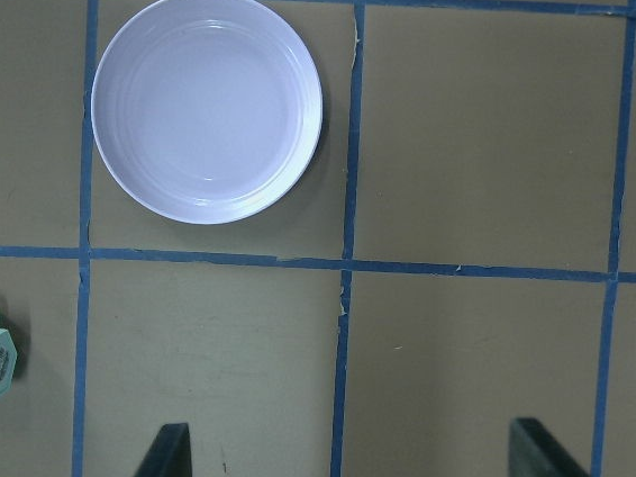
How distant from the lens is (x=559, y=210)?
47.8 cm

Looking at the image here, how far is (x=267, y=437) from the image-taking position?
0.482 m

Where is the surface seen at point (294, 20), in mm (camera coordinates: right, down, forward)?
(-21, -197, 474)

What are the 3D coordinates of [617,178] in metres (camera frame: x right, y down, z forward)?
(0.271, -0.054, 0.478)

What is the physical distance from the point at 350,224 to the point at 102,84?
0.250m

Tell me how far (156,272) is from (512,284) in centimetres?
32.7

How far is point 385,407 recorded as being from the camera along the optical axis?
1.580 ft

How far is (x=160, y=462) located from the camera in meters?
0.124

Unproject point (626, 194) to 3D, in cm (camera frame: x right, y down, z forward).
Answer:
(27.9, -4.0, 47.8)

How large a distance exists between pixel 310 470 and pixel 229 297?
178mm

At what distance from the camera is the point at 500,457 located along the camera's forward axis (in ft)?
1.585

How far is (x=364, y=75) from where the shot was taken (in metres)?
0.475

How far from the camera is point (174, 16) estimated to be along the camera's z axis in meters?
0.457

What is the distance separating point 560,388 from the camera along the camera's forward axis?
48.2cm

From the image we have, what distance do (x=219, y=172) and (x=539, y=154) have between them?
0.290 m

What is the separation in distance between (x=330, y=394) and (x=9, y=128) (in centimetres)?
38.5

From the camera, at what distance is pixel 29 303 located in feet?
1.570

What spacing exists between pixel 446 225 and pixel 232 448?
287mm
